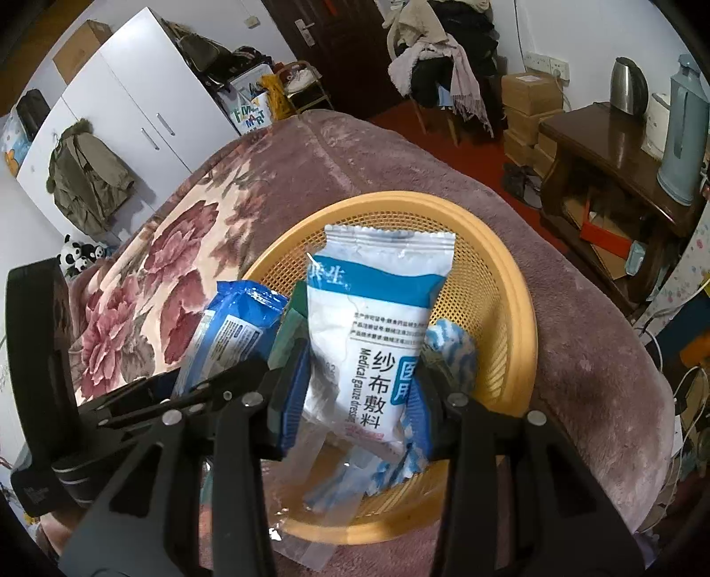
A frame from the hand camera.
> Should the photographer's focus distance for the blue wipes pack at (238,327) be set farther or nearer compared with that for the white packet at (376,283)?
farther
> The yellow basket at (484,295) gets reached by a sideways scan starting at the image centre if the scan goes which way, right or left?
right
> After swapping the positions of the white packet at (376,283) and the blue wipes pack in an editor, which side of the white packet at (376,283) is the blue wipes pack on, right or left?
right
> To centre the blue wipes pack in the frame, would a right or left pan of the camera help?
left
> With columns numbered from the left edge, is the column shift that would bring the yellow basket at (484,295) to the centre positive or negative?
negative
